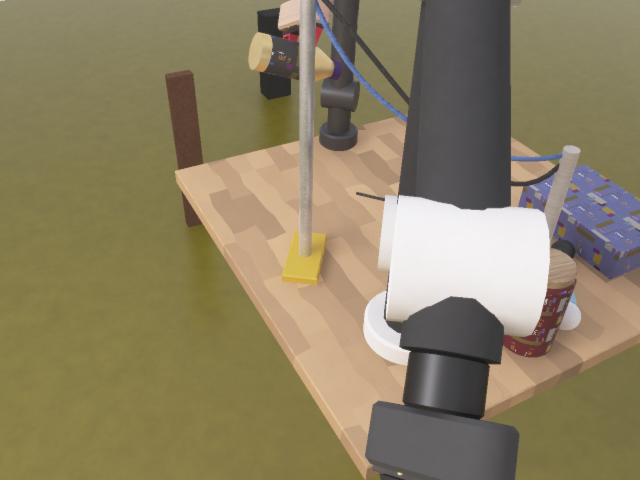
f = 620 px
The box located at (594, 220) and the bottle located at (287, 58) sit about 22.8 in from each other.
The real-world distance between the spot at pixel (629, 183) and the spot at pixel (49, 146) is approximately 103.1 in.
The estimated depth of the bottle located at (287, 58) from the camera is 35.3 in.
